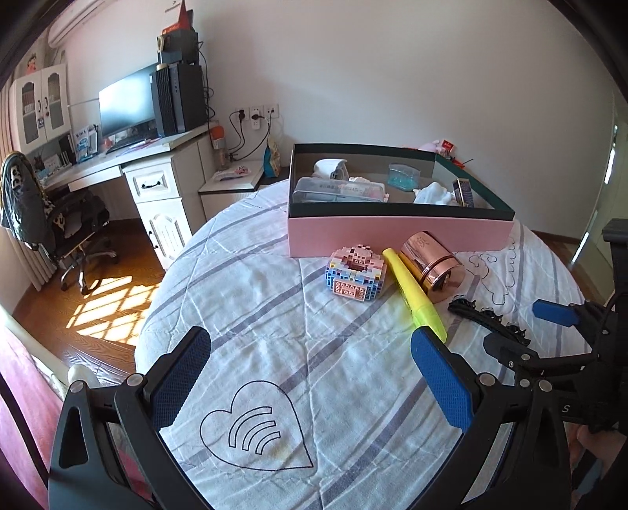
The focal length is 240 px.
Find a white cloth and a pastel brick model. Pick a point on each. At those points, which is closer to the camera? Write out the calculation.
White cloth: pixel (324, 365), depth: about 15.1 cm
Pastel brick model: pixel (356, 271), depth: about 19.4 cm
Comparison: 15.1 < 19.4
Answer: white cloth
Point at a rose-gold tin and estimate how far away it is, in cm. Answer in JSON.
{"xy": [439, 273], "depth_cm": 17.2}
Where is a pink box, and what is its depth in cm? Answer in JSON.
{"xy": [319, 229], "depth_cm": 22.5}
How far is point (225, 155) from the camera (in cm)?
122.8
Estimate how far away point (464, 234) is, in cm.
23.3
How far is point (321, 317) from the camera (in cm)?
18.4
